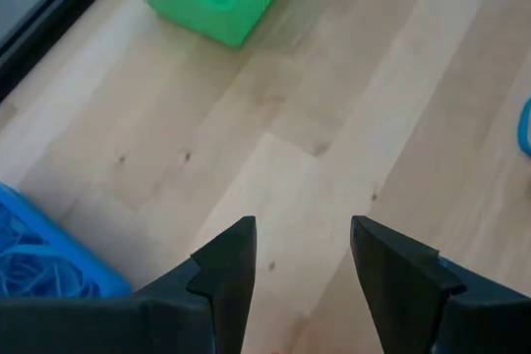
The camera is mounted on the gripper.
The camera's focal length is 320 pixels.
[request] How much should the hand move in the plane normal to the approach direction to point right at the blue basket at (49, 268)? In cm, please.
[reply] To line the gripper up with the blue basket at (49, 268) in its own frame, it should move 16 centimetres to the left and 7 centimetres down.
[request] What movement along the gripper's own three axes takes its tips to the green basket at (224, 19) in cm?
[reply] Travel 4 centimetres to the left, 9 centimetres up and 15 centimetres forward.
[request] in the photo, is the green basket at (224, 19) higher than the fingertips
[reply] Yes.
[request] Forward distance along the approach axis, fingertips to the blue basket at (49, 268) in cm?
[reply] Something like 8 centimetres.
